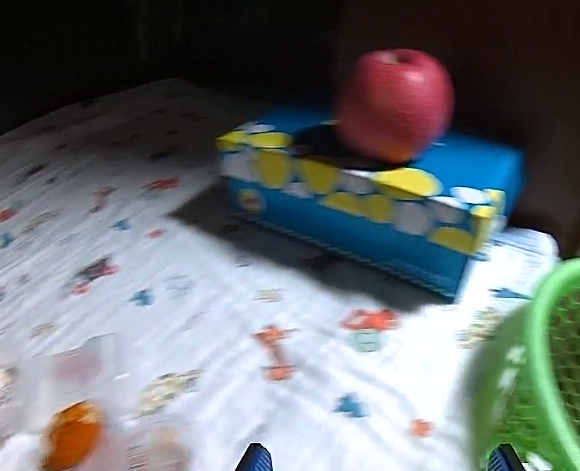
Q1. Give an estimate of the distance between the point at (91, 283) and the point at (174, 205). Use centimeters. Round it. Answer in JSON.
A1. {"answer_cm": 12}

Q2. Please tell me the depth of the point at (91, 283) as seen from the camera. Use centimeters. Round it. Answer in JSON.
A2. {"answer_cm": 35}

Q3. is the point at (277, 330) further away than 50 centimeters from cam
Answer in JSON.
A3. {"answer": false}

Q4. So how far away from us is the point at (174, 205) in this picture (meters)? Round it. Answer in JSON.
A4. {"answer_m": 0.44}

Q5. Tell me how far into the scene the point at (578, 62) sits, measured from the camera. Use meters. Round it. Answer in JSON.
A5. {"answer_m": 0.30}

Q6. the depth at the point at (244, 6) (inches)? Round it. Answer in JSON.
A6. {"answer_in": 26}

